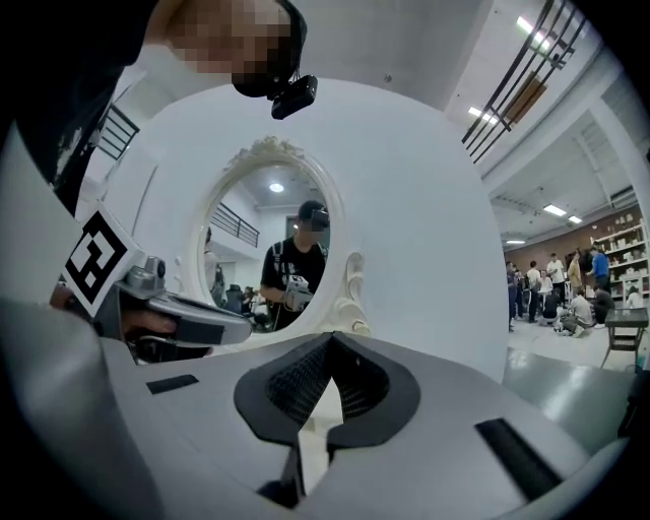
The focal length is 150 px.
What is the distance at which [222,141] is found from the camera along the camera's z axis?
1.634 ft

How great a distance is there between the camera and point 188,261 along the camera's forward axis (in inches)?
15.69

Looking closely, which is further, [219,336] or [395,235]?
[395,235]

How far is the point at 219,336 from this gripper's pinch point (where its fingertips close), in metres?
0.090

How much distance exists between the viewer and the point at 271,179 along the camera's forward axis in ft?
1.568

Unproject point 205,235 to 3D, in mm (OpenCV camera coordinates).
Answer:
(-424, -81, 443)

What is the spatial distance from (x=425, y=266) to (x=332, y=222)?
28.2 centimetres

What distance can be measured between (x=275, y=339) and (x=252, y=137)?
717 mm

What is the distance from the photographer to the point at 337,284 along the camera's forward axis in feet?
1.193

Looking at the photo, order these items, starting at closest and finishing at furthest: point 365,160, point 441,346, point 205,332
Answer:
point 205,332, point 441,346, point 365,160

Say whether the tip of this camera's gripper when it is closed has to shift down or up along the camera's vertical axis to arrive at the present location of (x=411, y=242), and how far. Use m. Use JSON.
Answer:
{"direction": "up", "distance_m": 0.099}

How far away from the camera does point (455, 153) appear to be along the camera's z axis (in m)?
0.481

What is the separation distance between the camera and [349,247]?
0.381 m

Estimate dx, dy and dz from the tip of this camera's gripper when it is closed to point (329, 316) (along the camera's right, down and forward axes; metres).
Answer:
(0.008, 0.084, 0.246)

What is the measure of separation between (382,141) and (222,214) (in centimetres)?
62.8

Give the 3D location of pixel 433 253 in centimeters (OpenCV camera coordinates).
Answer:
(29.8, -1.5, 39.1)

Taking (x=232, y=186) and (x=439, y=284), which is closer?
(x=439, y=284)

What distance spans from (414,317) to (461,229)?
33.3cm

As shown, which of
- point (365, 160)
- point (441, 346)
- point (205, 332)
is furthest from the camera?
point (365, 160)

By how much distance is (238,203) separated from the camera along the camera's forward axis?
1.532 ft

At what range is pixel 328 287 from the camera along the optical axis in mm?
368

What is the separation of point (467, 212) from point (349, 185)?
43.3 cm

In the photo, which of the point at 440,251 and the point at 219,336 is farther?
the point at 440,251

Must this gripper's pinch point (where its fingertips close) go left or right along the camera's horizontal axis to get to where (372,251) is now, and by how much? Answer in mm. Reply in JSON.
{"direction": "right", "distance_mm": 119}

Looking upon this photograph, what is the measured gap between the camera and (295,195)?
1.529 ft

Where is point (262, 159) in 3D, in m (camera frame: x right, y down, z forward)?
(-0.234, -0.348, 0.462)

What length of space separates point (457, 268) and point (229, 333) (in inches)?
21.62
